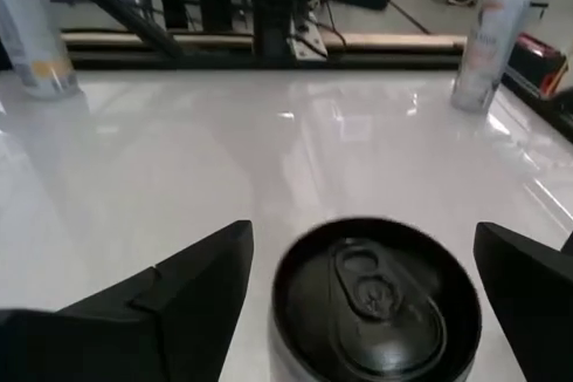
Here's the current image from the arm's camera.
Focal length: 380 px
[request] What is the projected distance from the fingertips to the white can at (x=504, y=2) along the approach direction?
[reply] Around 385 mm
[request] Need the left-right offset of the white can at (x=504, y=2) wrt the fingertips.
[reply] 190 mm right
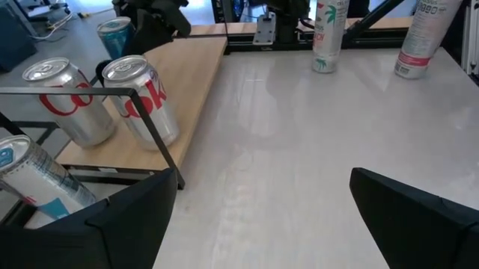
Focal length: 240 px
[request] What is the projected distance from the fingertips to the blue-and-silver can at (x=115, y=31) along the approach direction?
[reply] Around 318 mm
[request] Need the left-right offset of the blue-and-silver can at (x=115, y=31) wrt the fingertips.
[reply] 211 mm left
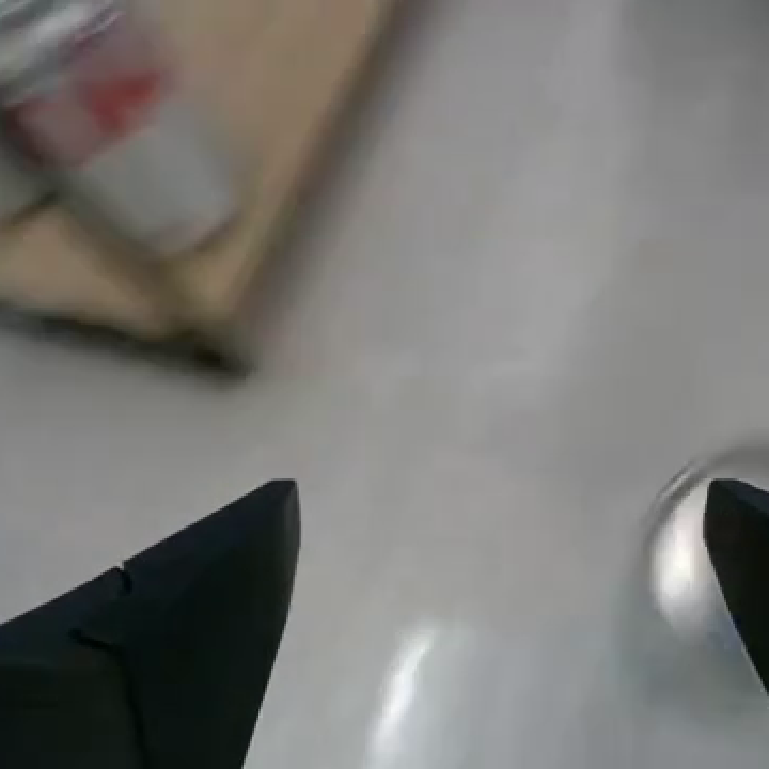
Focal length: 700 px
[request] What is the projected distance from the fingertips to the can at (x=65, y=56) along the approach direction?
[reply] Around 162 mm
[request] Need the left-right offset of the can at (x=65, y=56) wrt the fingertips.
[reply] 139 mm left
